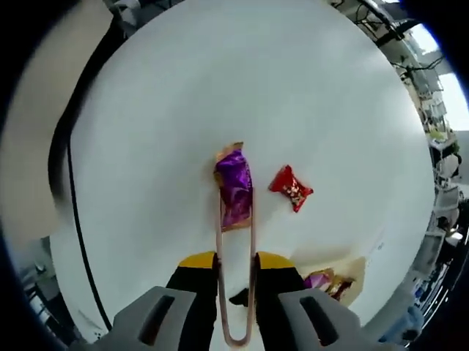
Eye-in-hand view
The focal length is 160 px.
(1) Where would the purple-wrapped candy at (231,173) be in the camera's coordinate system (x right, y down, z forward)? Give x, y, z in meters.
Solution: (-0.004, -0.005, 0.122)
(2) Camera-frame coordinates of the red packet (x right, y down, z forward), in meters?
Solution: (0.048, 0.003, 0.146)
